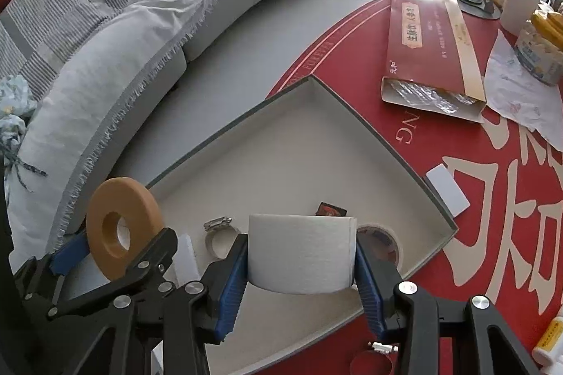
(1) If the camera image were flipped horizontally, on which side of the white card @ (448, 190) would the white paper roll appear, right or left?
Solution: right
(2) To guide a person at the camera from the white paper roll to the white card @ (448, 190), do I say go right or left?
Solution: right
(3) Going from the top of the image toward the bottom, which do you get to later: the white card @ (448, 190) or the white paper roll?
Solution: the white paper roll
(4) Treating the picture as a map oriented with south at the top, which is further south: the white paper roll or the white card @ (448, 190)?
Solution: the white card
